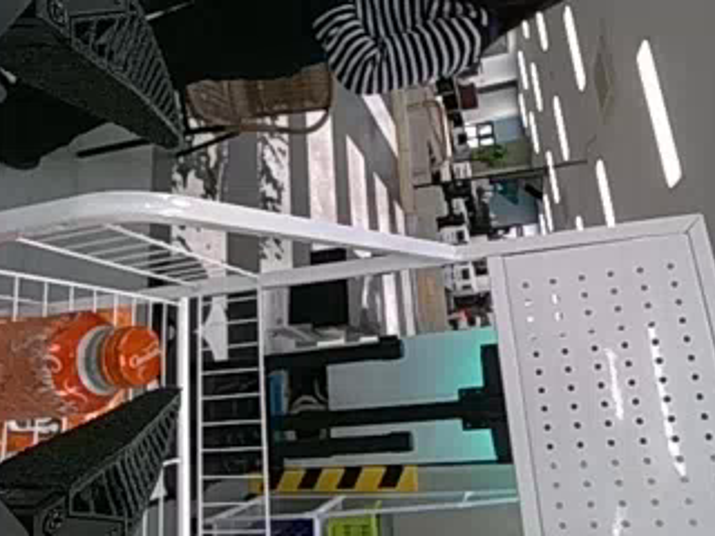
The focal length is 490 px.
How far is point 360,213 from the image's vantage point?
4.690 metres

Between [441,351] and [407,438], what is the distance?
453 millimetres

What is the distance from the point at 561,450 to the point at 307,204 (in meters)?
3.123

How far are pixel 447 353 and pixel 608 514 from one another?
1.554 metres

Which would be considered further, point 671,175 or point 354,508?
point 671,175

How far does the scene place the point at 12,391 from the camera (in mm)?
294

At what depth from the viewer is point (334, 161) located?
4.143 m

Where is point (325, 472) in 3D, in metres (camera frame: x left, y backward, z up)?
(0.142, -2.147, -0.906)

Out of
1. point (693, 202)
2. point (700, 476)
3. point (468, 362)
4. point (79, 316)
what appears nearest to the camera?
point (79, 316)

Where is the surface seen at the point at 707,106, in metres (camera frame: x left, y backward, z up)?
(-2.359, -3.150, 1.094)

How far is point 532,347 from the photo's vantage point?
437 millimetres

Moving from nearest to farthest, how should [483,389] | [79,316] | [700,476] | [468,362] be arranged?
1. [79,316]
2. [700,476]
3. [483,389]
4. [468,362]

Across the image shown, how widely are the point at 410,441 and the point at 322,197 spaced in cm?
247.5

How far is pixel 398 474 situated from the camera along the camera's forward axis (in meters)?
2.022

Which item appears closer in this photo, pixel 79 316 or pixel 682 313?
pixel 79 316

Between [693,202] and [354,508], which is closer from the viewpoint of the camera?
[354,508]

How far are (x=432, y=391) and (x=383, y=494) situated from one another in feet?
1.536

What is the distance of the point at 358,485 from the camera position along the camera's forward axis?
2.039 metres

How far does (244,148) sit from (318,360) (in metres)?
1.478

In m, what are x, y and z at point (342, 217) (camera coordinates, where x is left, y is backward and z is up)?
(0.120, -4.160, 0.431)

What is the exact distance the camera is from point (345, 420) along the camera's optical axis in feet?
4.505

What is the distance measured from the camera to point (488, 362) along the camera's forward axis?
4.658ft

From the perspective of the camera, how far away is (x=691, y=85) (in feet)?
10.922
